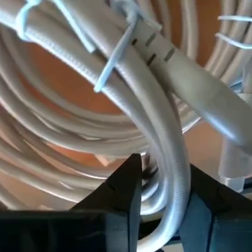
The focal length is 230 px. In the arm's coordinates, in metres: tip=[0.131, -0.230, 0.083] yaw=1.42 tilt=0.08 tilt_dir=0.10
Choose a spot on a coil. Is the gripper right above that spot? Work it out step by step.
Coil: at (172, 199)
Spot straight below the gripper: (153, 167)
Offset right in the picture: about 0.003 m
Offset up in the picture: about 0.007 m (measured in the arm's xy plane; from this camera angle, the point appears below the landing spot)
Picture right, in the arm's axes = (cos(yaw), sin(yaw)) = (cos(1.42), sin(1.42)) = (0.150, 0.989)
Picture up, in the arm's axes = (-sin(yaw), cos(yaw)) = (-0.989, 0.150)
Move = offset right * picture right + offset up * picture up = 0.003 * (0.150, 0.989) + 0.007 * (-0.989, 0.150) = (-0.006, 0.004) m
Target = tip + move = (0.131, -0.230) + (-0.006, 0.004) = (0.125, -0.226) m
Length of the move = sqrt((-0.006)^2 + 0.004^2) = 0.007 m
Lined up (within 0.02 m)? 0.007 < 0.02, so yes
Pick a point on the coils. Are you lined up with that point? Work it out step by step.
Coils: at (48, 119)
Spot straight below the gripper: (153, 167)
Offset right in the picture: about -0.060 m
Offset up in the picture: about 0.012 m
Picture right, in the arm's axes = (cos(yaw), sin(yaw)) = (cos(1.42), sin(1.42)) = (0.150, 0.989)
Picture up, in the arm's axes = (-sin(yaw), cos(yaw)) = (-0.989, 0.150)
Move = offset right * picture right + offset up * picture up = -0.060 * (0.150, 0.989) + 0.012 * (-0.989, 0.150) = (-0.021, -0.058) m
Target = tip + move = (0.131, -0.230) + (-0.021, -0.058) = (0.110, -0.288) m
Length of the move = sqrt((-0.021)^2 + (-0.058)^2) = 0.062 m
Lined up (within 0.02 m)? 0.062 >= 0.02, so no
